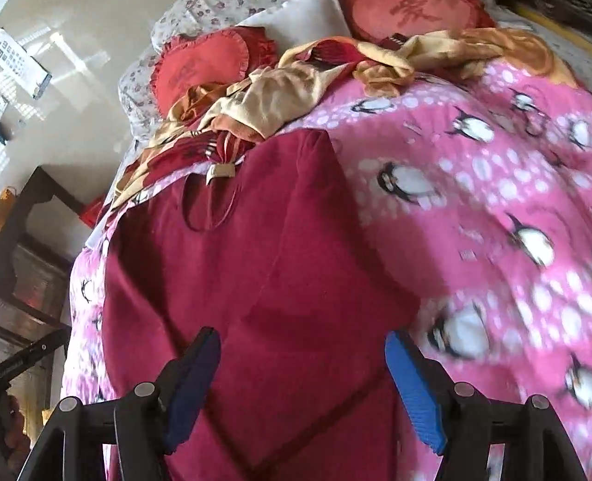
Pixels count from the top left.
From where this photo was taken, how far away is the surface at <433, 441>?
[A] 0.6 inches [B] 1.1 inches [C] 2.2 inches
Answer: [C] 2.2 inches
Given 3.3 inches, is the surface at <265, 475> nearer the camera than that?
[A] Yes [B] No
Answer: [B] No
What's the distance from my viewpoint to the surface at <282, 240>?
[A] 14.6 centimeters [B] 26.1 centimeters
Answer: [B] 26.1 centimeters
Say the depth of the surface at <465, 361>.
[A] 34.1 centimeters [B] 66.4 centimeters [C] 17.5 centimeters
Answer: [C] 17.5 centimeters
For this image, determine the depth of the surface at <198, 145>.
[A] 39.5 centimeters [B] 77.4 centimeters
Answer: [A] 39.5 centimeters
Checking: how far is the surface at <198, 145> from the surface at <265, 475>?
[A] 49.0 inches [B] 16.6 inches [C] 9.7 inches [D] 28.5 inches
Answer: [B] 16.6 inches
